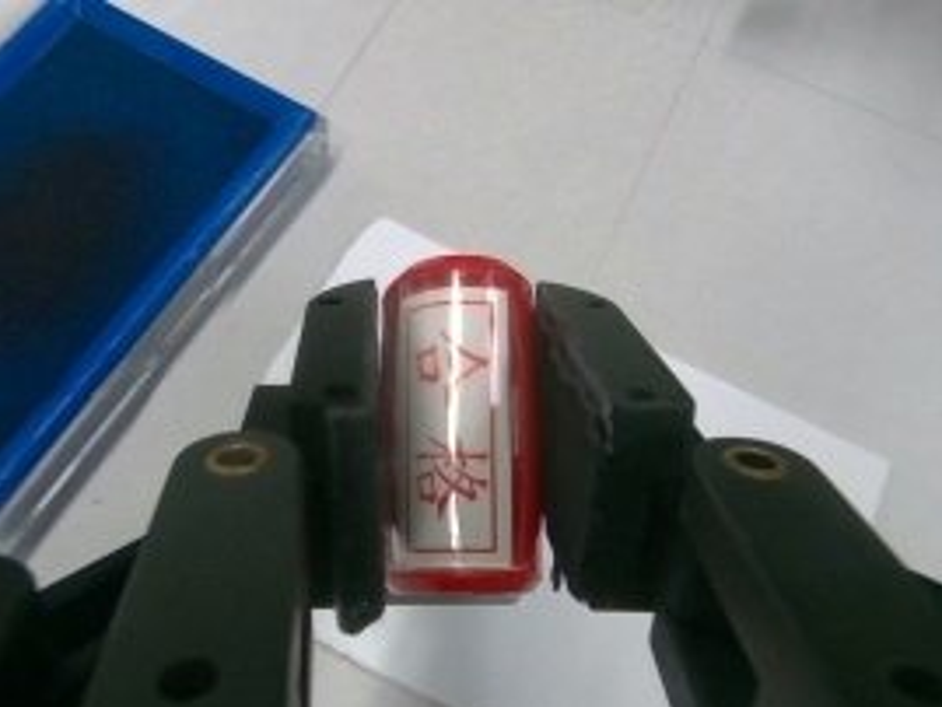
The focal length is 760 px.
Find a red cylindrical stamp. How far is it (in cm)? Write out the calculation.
Location: (456, 306)
Endpoints: (460, 257), (460, 593)
Size in pixels = 593 - 257 = 336 px
Physical size: about 4.7 cm
Depth = focal length * physical size / size in pixels = 760 * 4.7 / 336 = 10.6 cm
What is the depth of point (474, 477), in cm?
10.2
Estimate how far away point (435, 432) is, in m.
0.103
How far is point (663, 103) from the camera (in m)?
0.229
